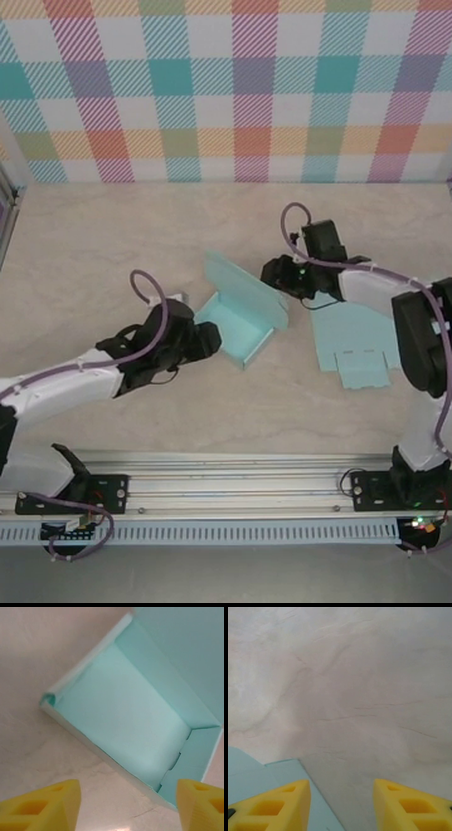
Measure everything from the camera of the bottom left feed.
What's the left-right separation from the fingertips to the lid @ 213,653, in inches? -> right by 2.7 inches
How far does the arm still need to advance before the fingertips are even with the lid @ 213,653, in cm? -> 8.2 centimetres
